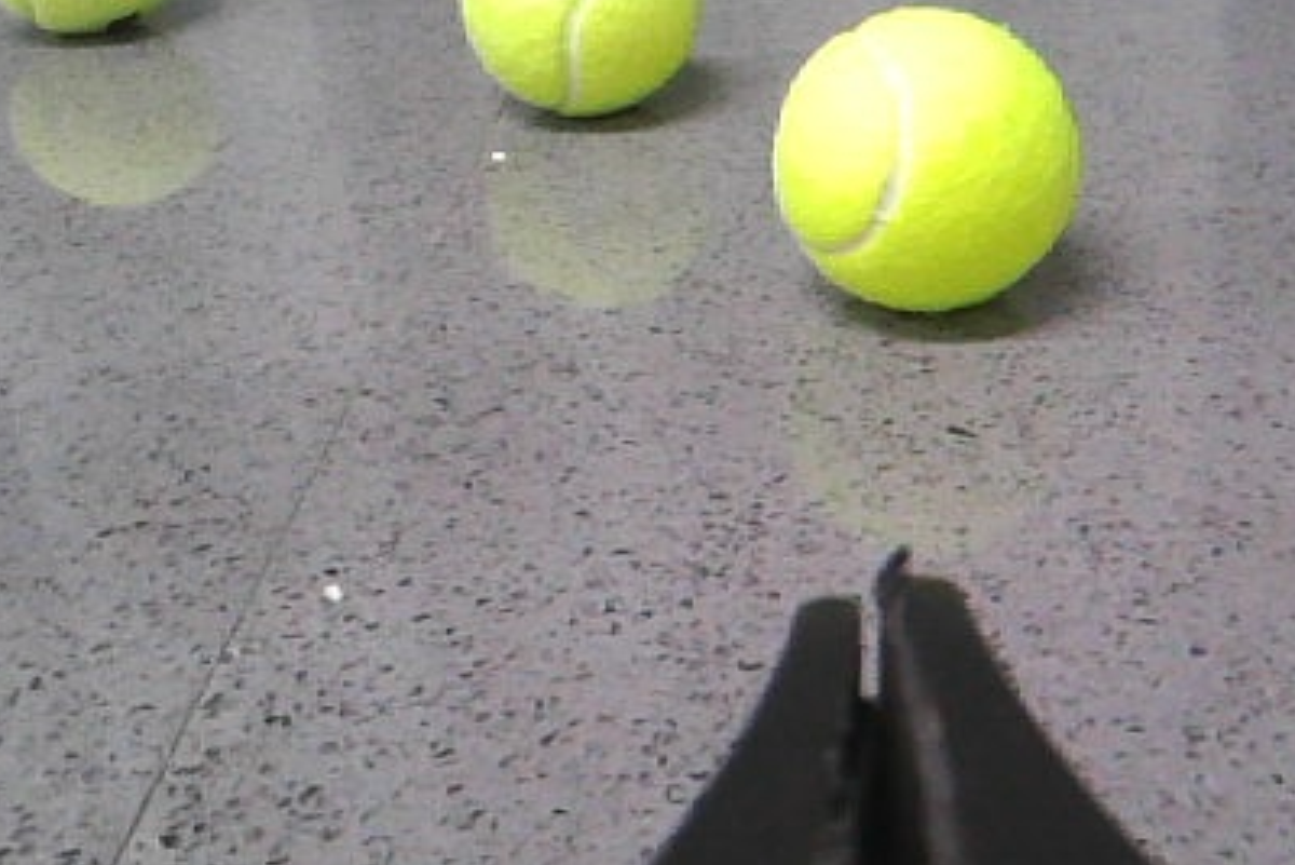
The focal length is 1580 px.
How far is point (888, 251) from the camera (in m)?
0.307
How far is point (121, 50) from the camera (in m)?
0.556
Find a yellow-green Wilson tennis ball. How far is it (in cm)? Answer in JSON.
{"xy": [930, 160], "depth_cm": 29.9}
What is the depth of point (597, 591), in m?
0.255
